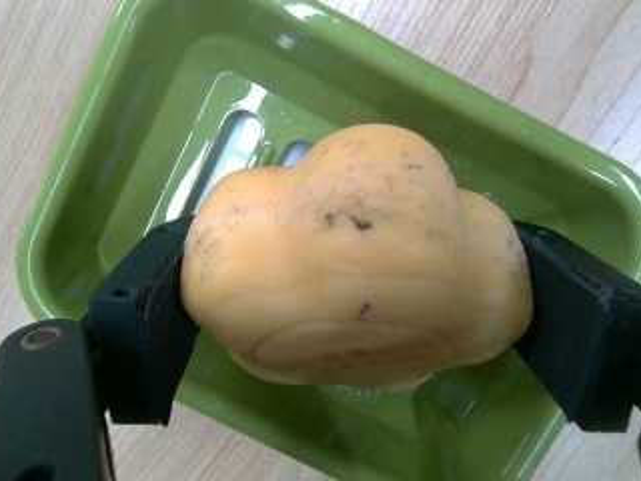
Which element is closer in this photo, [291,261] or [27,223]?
[291,261]

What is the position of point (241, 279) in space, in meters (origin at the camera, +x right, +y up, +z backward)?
(-0.013, -0.006, -0.069)

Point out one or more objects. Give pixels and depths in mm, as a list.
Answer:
- orange cloud-shaped soap bar (357,265): 62 mm
- green soap dish (129,129): 102 mm

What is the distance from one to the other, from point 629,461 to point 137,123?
0.583ft

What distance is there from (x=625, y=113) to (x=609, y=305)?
9.0 centimetres

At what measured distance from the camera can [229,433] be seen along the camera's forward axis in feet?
0.454

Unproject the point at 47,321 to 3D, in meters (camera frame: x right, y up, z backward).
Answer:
(-0.045, -0.013, -0.069)

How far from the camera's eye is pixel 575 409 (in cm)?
7.5

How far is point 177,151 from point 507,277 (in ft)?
0.283

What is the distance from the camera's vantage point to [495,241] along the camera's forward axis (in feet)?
0.261

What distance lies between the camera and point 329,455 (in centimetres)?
10.7

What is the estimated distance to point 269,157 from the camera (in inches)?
4.63

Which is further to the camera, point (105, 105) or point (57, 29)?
point (57, 29)

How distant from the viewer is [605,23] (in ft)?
0.415

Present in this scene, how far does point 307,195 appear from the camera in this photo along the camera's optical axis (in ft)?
0.218

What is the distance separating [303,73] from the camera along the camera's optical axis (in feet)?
0.342

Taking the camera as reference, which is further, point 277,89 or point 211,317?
point 277,89
